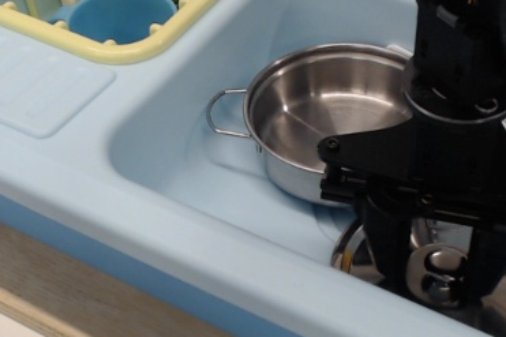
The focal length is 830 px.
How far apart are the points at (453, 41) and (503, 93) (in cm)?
3.1
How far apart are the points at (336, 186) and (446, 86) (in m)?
0.080
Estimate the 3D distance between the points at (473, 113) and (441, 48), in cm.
2.4
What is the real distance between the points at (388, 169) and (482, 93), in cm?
6.0
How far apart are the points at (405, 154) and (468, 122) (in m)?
0.054
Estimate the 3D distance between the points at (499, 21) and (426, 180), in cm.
8.8
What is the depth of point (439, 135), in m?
0.287
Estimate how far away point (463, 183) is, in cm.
30.2
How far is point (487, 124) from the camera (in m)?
0.269
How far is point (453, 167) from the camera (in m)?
0.296
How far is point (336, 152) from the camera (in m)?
0.322
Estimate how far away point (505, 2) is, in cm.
22.5
